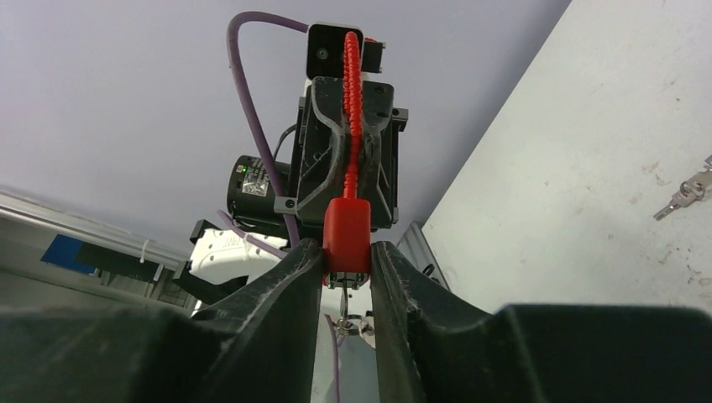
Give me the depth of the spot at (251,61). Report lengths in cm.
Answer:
66.1
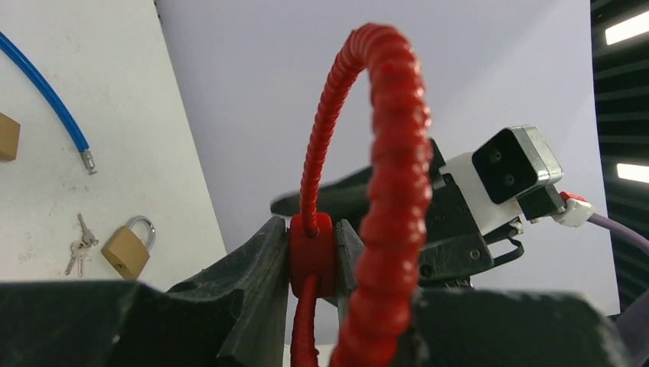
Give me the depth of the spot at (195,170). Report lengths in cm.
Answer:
73.9
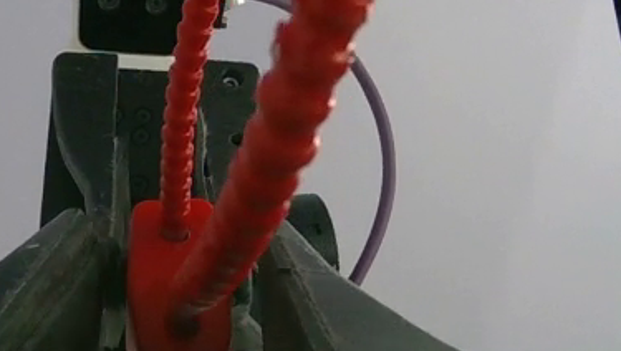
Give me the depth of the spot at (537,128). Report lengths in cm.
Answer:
90.5
